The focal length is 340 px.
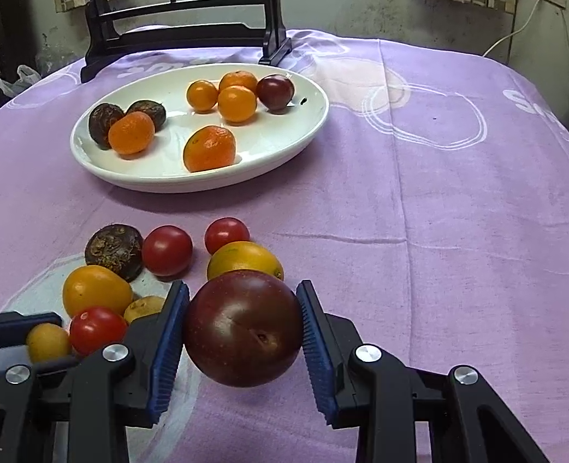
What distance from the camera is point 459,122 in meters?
0.32

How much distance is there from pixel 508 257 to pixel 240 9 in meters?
1.12

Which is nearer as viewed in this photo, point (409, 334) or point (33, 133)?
point (409, 334)

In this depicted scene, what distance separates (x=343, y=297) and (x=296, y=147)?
4.50 inches

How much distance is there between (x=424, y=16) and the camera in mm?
842

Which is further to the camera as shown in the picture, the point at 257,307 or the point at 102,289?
the point at 102,289

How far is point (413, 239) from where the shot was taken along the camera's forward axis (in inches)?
8.73

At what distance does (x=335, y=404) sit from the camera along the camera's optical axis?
0.07 meters

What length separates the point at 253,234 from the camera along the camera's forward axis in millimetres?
227

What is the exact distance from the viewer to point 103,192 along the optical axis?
25.7 centimetres

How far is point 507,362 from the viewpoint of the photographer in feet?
0.49

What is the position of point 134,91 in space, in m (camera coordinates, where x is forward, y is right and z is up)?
(0.354, -0.180, 0.170)

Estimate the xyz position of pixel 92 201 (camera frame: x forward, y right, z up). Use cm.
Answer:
(25.0, -16.1, 2.3)

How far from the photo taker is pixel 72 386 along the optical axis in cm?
6.0

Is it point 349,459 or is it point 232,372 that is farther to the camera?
point 349,459

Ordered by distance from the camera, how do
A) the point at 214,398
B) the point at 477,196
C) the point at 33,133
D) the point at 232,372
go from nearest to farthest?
the point at 232,372, the point at 214,398, the point at 477,196, the point at 33,133

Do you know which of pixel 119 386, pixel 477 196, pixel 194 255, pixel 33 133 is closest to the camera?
pixel 119 386

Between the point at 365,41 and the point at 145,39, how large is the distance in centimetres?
38.9

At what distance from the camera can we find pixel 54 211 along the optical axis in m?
0.24

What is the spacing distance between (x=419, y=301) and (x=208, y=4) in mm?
494

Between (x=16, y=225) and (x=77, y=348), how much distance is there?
0.18 m

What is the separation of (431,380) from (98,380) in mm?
83

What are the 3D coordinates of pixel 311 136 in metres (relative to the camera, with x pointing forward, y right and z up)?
(0.254, 0.022, 0.073)
